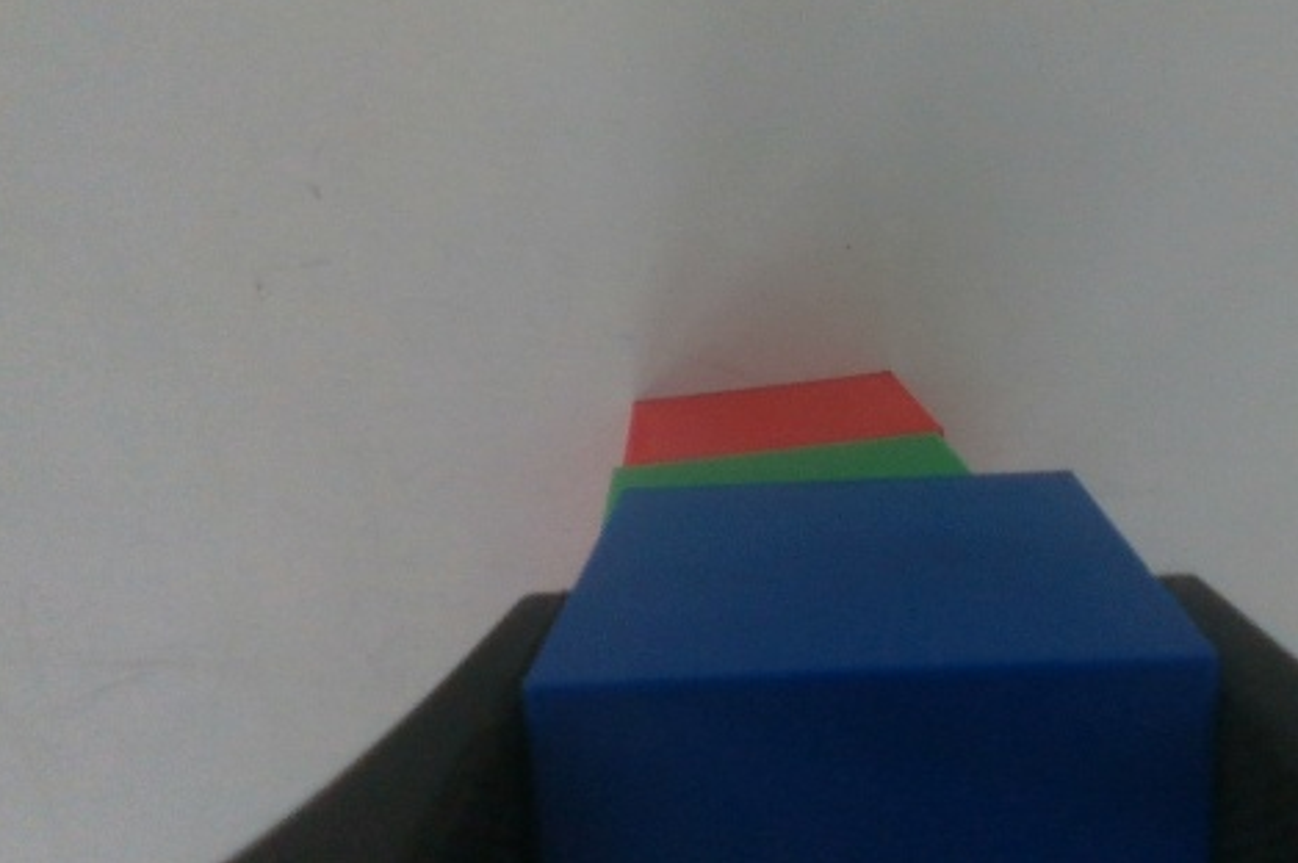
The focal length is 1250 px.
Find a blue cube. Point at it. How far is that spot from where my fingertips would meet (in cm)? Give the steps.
Where the fingertips would meet: at (873, 697), depth ≈ 11.9 cm
Blue cube: at (873, 673), depth ≈ 9.9 cm
Forward = object depth − fingertip depth = 9.9 − 11.9 = -2.0 cm
Right of the fingertips ≈ -0.1 cm
Down from the fingertips ≈ -0.7 cm
Straight-line distance = √(forward² + right² + down²) = √((-2.0)² + (-0.1)² + (-0.7)²) = 2.1 cm
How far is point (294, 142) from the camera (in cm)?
22.6
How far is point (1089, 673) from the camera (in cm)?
10.0
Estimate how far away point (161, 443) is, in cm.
23.0
